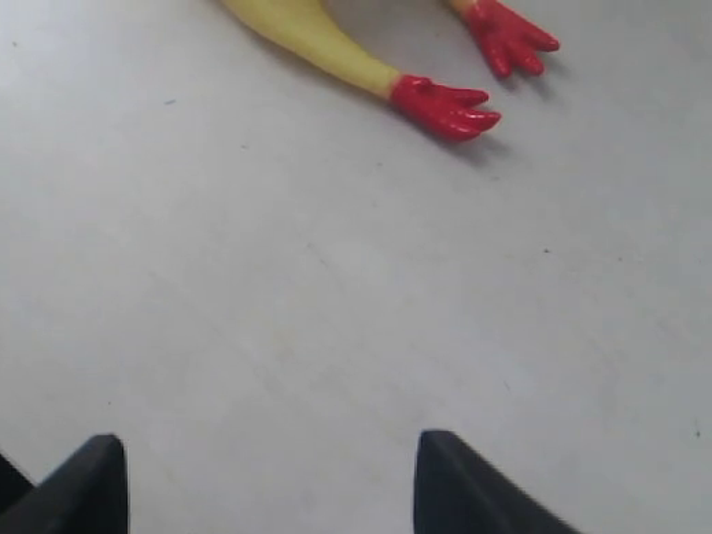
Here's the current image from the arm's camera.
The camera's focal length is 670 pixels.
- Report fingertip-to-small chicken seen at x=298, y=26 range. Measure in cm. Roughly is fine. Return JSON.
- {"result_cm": 24}
